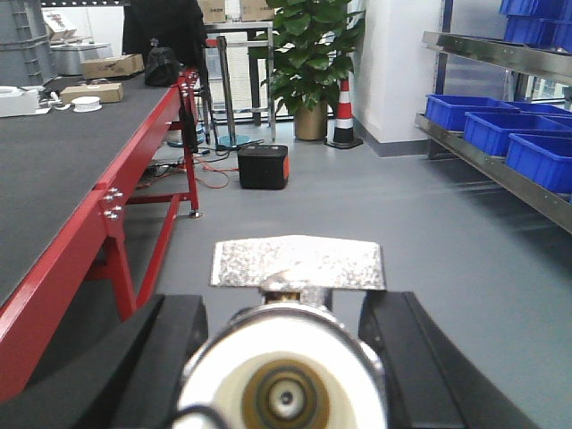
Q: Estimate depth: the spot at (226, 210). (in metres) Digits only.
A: 2.55
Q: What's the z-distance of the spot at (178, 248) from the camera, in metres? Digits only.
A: 2.20
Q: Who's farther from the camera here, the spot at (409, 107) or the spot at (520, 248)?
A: spot at (409, 107)
